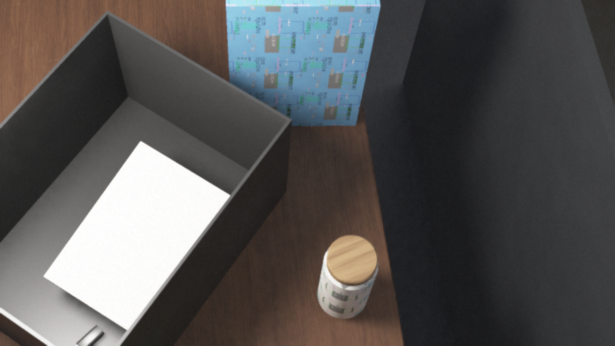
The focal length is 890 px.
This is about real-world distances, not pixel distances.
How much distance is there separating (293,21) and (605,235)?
47.5 cm

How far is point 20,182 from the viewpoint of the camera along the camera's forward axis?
1.239 m

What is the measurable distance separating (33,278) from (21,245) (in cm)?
5.5

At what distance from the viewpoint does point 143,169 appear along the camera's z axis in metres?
1.228

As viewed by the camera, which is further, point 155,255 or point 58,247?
point 58,247

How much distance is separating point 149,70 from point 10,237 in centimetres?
31.4

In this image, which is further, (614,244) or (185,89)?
(185,89)

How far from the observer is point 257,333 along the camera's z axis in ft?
4.082

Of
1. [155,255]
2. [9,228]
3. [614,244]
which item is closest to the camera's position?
[614,244]

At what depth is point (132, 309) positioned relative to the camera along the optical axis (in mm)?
1169

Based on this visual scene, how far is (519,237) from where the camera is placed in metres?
1.417

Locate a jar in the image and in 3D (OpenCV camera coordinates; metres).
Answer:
(347,276), at (0.051, 0.131, 1.127)

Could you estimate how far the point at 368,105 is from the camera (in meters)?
2.142

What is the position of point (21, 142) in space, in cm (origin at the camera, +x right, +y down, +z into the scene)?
(-38.1, -4.1, 118.2)

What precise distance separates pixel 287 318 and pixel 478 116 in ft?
1.825

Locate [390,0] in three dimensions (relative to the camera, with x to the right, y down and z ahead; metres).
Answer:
(0.214, -0.444, 2.283)

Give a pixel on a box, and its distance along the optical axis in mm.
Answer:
(135, 235), 1199 mm

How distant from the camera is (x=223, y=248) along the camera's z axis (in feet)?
3.891

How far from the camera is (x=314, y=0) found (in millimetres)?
1119
